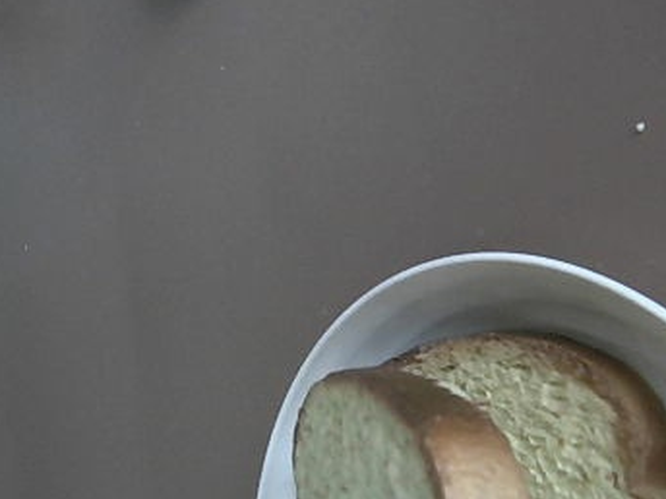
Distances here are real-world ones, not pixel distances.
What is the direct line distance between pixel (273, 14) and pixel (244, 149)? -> Around 51 mm.
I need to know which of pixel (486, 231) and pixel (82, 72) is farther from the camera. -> Pixel (82, 72).
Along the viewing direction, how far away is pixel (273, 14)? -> Around 335 mm.
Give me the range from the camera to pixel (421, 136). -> Around 270 mm.
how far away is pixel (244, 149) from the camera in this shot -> Around 349 mm.
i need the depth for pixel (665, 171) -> Around 204 mm.
